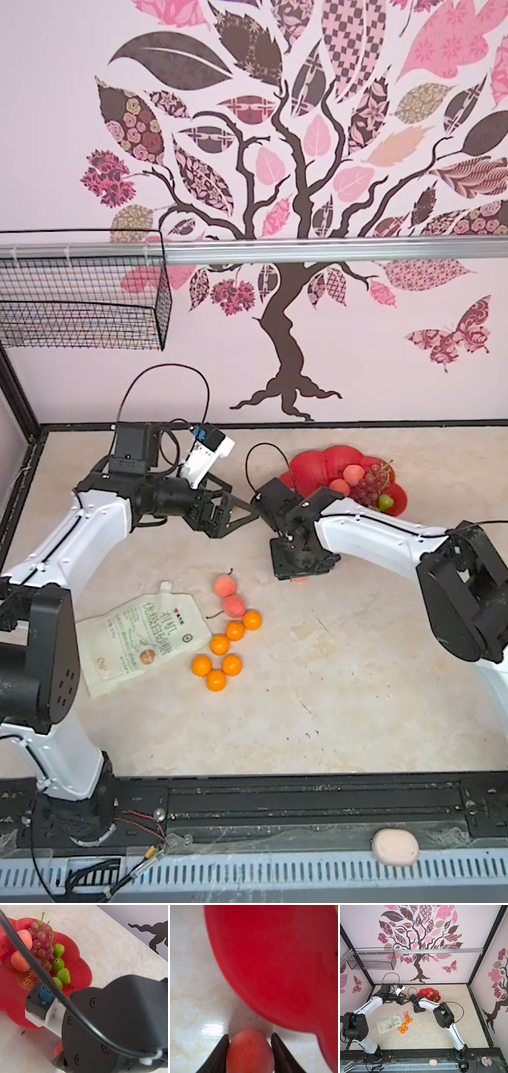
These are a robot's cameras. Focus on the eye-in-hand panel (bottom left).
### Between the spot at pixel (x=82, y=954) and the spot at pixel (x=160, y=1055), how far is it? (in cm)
I'd say 41.3 centimetres.

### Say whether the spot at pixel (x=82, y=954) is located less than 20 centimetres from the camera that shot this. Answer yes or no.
No.

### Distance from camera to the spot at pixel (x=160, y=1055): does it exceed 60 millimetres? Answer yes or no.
Yes.

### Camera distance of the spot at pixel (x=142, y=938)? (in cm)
It's 74.8 centimetres away.

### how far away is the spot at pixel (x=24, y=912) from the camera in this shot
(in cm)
The depth is 45.3 centimetres.

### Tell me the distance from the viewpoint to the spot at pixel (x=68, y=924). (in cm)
Its depth is about 52.0 centimetres.

